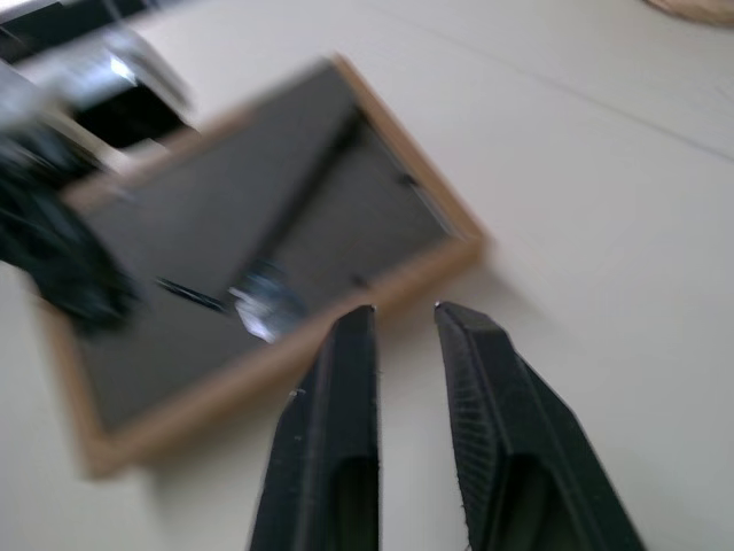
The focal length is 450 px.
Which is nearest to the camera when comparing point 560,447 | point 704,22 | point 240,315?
point 560,447

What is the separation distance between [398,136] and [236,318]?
0.366 feet

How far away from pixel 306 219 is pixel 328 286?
3.4 centimetres

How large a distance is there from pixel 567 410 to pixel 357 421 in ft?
0.100

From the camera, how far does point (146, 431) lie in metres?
0.161

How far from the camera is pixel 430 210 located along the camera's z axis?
0.630 ft

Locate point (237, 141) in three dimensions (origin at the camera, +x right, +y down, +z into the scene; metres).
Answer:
(-0.059, -0.064, 0.215)

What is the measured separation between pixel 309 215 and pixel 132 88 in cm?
9.8

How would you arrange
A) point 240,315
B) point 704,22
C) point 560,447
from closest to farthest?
point 560,447
point 240,315
point 704,22

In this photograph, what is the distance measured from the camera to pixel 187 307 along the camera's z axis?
0.179 metres

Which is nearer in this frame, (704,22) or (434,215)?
(434,215)

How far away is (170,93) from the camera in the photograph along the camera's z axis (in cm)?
21.4

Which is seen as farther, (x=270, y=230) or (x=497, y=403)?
(x=270, y=230)

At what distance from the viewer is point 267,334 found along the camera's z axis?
0.173 meters

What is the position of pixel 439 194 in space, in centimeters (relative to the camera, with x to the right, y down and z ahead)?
(3.4, -3.5, 19.5)

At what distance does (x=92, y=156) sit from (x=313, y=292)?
0.123 metres

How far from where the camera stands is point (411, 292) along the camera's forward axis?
0.587ft

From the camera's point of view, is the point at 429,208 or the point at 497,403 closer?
the point at 497,403

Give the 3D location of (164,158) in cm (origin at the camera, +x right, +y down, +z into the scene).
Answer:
(-9.0, -5.3, 20.7)

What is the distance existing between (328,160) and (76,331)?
0.126 m

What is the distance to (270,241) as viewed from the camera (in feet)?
0.630

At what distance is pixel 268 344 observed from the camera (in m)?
0.171

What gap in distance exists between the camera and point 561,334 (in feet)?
0.593
